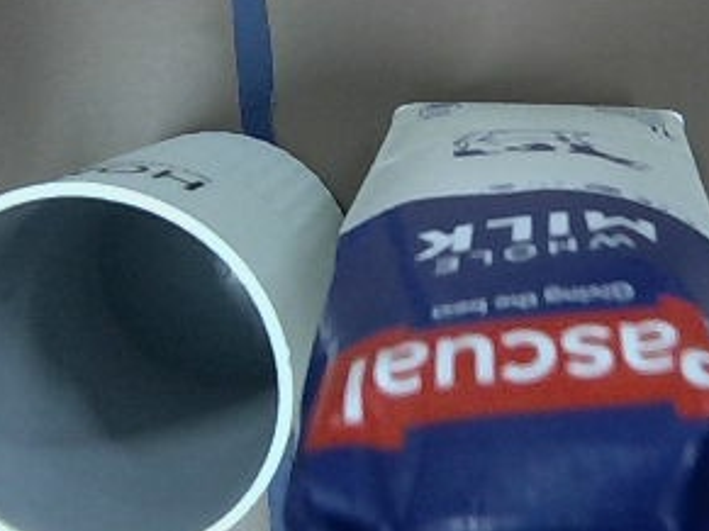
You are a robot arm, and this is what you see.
[request] Camera distance of the spot at (69, 264), in mm?
[reply] About 308 millimetres.
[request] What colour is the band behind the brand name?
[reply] Red
[request] Of the empty cup located at (86, 366) and the milk located at (527, 342), which lies nearer to the camera?
[reply] The milk, I think.
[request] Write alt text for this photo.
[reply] A pale cup seen from its open end beside an upside-down Pascual whole milk package.
[request] Tell me whether the spot at (595, 176) is closer to the camera than the spot at (79, 3). Answer yes or no.
[reply] yes
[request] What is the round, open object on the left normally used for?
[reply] It is normally used for holding drinks.
